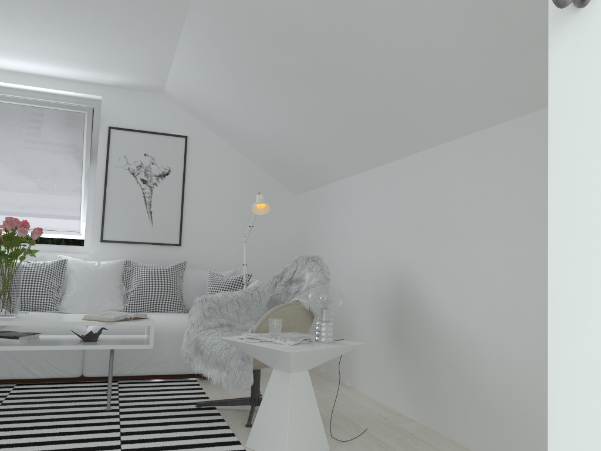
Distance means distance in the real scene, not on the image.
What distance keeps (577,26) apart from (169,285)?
4191mm

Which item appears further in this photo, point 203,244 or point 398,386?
point 203,244

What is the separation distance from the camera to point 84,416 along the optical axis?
2.91m

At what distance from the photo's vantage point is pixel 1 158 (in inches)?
184

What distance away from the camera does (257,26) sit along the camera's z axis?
3.03 metres

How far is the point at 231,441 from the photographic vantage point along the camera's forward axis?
8.47 ft

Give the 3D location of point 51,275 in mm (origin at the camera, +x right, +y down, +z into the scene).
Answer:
(-1986, 396, 4158)

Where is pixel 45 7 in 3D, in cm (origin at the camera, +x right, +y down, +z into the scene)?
(-165, -141, 337)

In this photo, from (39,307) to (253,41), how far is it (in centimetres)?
261

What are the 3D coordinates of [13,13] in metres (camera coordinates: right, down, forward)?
(-1.91, -1.41, 3.47)

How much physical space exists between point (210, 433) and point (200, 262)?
2.50 meters

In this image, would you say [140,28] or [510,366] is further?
[140,28]

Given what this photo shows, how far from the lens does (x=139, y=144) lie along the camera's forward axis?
4903mm

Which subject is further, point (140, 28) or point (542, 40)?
point (140, 28)

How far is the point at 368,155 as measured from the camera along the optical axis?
3.67m

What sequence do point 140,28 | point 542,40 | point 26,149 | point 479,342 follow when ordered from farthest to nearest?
point 26,149
point 140,28
point 479,342
point 542,40

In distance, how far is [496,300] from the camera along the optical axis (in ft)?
8.24

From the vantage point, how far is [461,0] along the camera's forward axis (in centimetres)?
205

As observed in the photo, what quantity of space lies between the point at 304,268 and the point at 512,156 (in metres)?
1.55

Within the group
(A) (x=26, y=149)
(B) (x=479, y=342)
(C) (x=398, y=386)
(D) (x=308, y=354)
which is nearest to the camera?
(D) (x=308, y=354)

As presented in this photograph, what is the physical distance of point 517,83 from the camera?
226cm

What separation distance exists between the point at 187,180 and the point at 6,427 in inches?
111

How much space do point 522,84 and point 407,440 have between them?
1.84 meters
